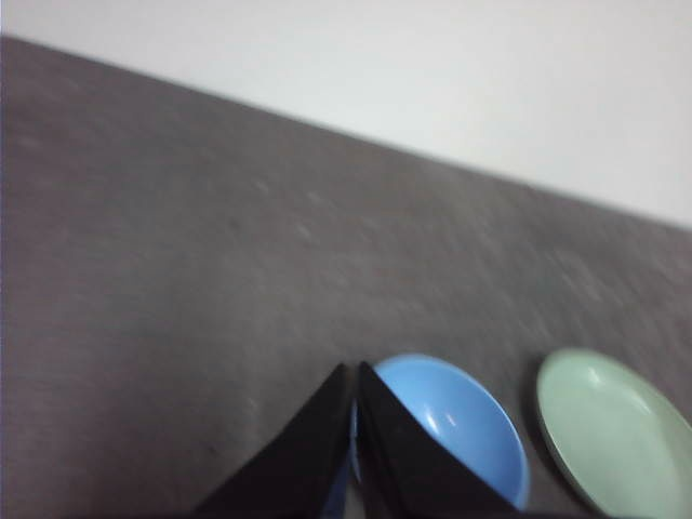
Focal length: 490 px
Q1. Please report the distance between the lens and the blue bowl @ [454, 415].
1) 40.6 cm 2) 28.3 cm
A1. 1)

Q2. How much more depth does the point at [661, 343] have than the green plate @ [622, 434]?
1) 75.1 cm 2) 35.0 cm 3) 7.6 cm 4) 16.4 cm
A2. 4)

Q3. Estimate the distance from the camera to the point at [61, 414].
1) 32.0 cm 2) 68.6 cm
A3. 1)

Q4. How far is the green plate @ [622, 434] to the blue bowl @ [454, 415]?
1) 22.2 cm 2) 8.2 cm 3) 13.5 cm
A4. 1)

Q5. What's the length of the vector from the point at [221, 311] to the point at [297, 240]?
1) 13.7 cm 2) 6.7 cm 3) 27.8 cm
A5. 1)

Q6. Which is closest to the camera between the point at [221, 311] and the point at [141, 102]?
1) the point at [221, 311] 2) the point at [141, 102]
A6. 1)

